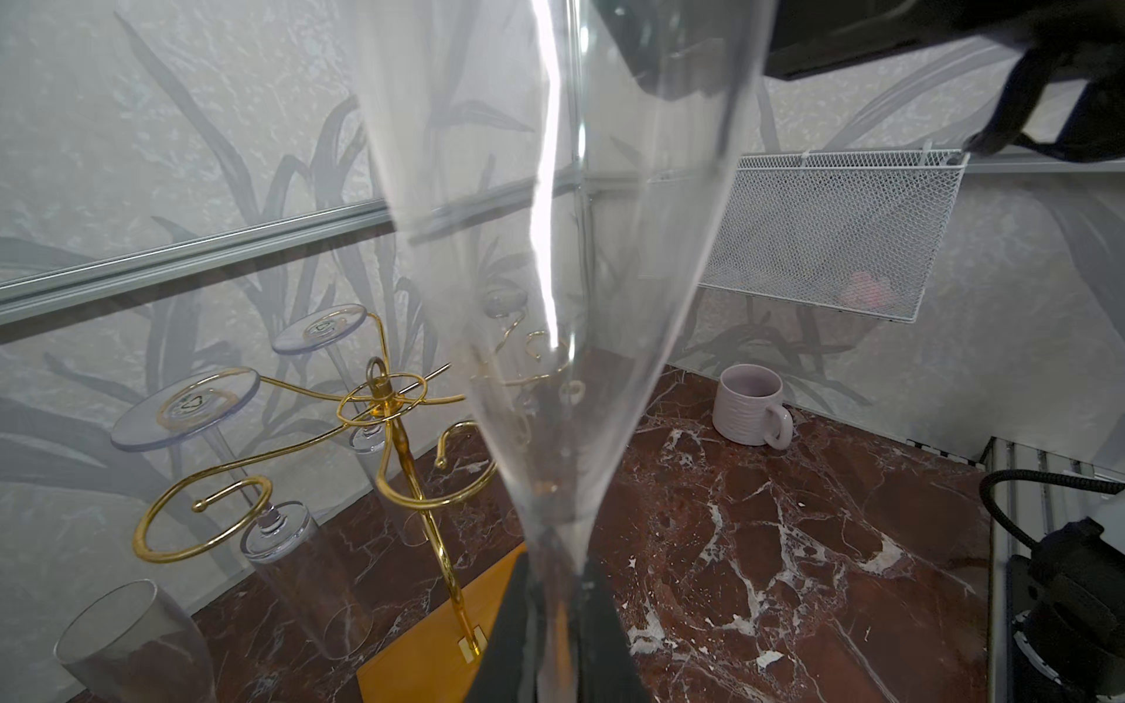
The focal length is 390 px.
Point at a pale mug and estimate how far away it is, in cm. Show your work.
Location: (752, 418)
Edges: (749, 444), (759, 366)
Span in pixels = sqrt((759 - 749)^2 + (444 - 366)^2) = 79 px
Actual span: about 12.2 cm
Distance from the camera = focal length * actual span / span in pixels = 390 * 12.2 / 79 = 60.2 cm
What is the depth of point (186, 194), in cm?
43.9
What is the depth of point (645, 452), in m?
0.640
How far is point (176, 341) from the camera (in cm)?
46.2
